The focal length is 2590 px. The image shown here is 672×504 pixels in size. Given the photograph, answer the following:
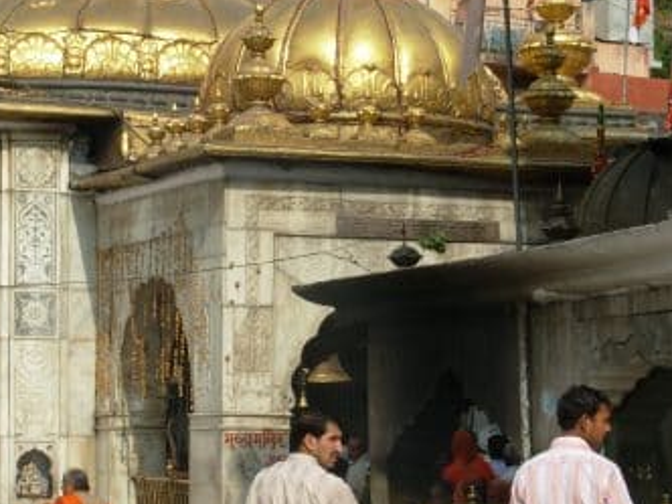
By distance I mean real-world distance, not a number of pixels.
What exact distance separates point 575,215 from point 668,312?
514 centimetres

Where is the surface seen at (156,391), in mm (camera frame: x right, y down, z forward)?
(-1495, 1165, 21583)

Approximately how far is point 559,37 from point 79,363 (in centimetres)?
549

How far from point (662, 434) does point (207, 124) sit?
5748 mm

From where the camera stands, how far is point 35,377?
22.2 m

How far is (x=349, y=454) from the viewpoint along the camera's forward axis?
786 inches

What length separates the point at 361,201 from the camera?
19920mm

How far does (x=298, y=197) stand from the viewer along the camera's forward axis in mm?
19621

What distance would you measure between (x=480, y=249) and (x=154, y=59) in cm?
422

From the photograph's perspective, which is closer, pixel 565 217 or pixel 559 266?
pixel 559 266

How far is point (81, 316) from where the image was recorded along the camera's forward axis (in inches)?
880

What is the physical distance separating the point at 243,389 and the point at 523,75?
10218mm

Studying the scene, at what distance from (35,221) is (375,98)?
3.74 metres

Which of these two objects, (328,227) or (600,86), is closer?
(328,227)

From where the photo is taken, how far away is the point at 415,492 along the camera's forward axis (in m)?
18.4

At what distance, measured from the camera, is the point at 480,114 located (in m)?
20.8

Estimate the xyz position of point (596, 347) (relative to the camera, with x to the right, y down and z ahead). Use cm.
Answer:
(145, 53, 1443)

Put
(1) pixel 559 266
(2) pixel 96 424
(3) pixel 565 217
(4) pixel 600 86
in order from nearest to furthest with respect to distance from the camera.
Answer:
(1) pixel 559 266, (3) pixel 565 217, (2) pixel 96 424, (4) pixel 600 86

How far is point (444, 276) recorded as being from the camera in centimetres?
1636

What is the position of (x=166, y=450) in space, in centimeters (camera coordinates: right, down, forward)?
(-144, 169, 2204)

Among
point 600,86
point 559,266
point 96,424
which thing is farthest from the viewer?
point 600,86

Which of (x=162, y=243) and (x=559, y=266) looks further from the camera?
(x=162, y=243)

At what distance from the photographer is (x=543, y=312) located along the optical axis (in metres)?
15.2
